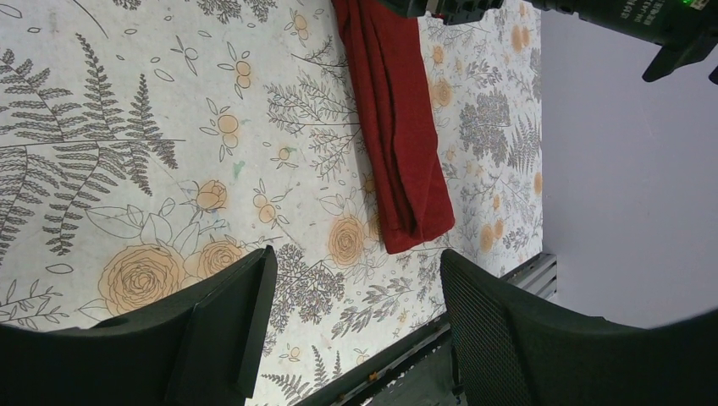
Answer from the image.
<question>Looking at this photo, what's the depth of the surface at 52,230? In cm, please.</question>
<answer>about 15.9 cm</answer>
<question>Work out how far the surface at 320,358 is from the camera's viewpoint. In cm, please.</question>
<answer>about 27.6 cm</answer>
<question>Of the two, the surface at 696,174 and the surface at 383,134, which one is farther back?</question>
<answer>the surface at 696,174</answer>
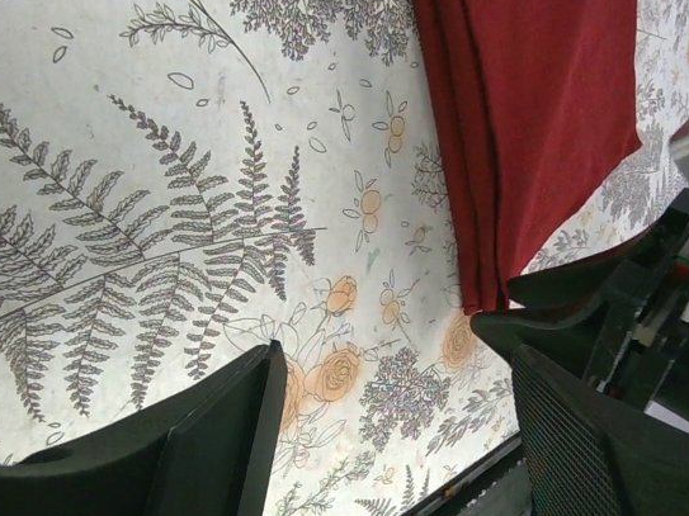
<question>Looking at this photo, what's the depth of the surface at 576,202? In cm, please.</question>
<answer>about 39.2 cm</answer>
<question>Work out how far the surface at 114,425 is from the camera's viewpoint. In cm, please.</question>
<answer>about 9.3 cm</answer>
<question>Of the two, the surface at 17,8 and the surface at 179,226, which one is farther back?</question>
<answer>the surface at 179,226</answer>
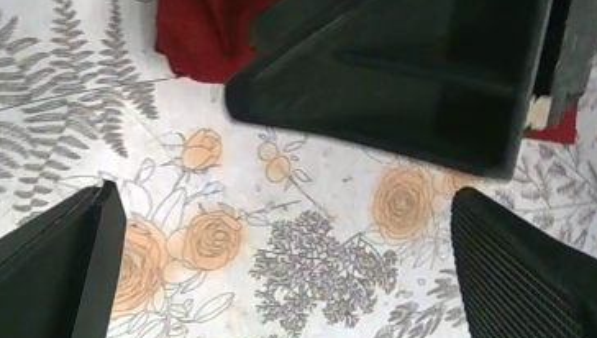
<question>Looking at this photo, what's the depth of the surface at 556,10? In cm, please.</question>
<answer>about 18.0 cm</answer>
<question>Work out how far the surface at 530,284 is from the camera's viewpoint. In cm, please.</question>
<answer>about 10.1 cm</answer>
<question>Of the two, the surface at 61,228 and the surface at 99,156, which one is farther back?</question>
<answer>the surface at 99,156</answer>
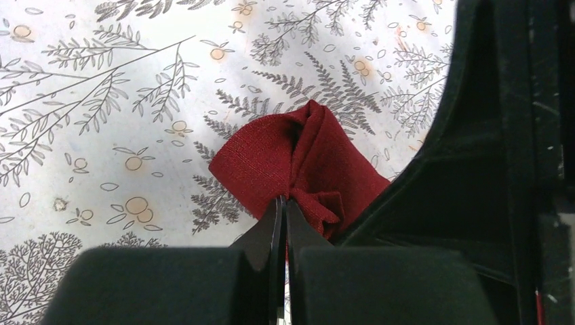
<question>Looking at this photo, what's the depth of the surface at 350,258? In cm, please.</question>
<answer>about 3.3 cm</answer>
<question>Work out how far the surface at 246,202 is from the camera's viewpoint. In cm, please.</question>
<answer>about 15.6 cm</answer>
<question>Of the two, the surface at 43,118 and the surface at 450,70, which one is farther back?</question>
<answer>the surface at 43,118</answer>
